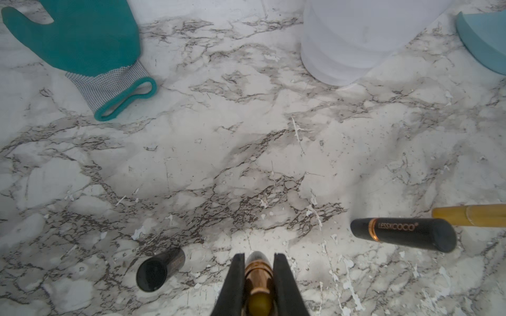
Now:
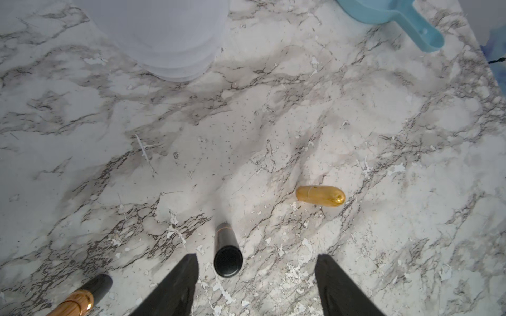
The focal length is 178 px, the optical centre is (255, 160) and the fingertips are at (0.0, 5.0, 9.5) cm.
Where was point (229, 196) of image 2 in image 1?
[365, 195]
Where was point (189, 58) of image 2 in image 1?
[372, 61]
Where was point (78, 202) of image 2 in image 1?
[240, 159]
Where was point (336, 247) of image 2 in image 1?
[480, 291]
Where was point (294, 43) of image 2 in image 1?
[429, 76]
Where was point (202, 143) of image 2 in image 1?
[345, 139]
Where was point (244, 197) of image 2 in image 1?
[379, 200]
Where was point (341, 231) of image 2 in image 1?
[485, 274]
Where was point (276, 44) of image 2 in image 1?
[412, 74]
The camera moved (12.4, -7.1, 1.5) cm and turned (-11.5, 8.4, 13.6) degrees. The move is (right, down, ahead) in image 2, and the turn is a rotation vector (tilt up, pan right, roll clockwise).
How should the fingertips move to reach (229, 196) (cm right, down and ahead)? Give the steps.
In image 1: (365, 195)
Lens distortion: small
With the camera's turn undone = (365, 195) rotated by (11.5, -8.4, -13.6) degrees = (332, 136)
Disparity in x = 332 - 229 = 103 px
Pixels from centre = 332 - 255 = 77 px
Depth = (focal length * move right - pixels from centre * move ahead) / disparity = (178 * 12.4 - 77 * 1.5) / 103 = (2207.2 - 115.5) / 103 = 2091.7 / 103 = 20.3 cm
Right of the camera: about -2.9 cm
Down from the camera: about 3.8 cm
From the fingertips = (right, down, depth) - fingertips = (-2.9, 3.8, 20.3) - (0.0, 5.0, 9.5) = (-2.9, -1.2, 10.8) cm
If I closed now, would that point be between the fingertips? no
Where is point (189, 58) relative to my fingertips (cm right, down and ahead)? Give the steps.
In image 1: (372, 61)
Lens distortion: small
With the camera's turn undone = (372, 61) rotated by (11.5, -8.4, -13.6) degrees = (321, -7)
Disparity in x = 321 - 189 = 132 px
Pixels from centre = 321 - 255 = 66 px
Depth = (focal length * move right - pixels from centre * move ahead) / disparity = (178 * 12.4 - 66 * 1.5) / 132 = (2207.2 - 99) / 132 = 2108.2 / 132 = 16.0 cm
Right of the camera: about -5.9 cm
Down from the camera: about -8.7 cm
From the fingertips = (right, down, depth) - fingertips = (-5.9, -8.7, 16.0) - (0.0, 5.0, 9.5) = (-5.9, -13.7, 6.5) cm
If I closed now, would that point be between the fingertips? no
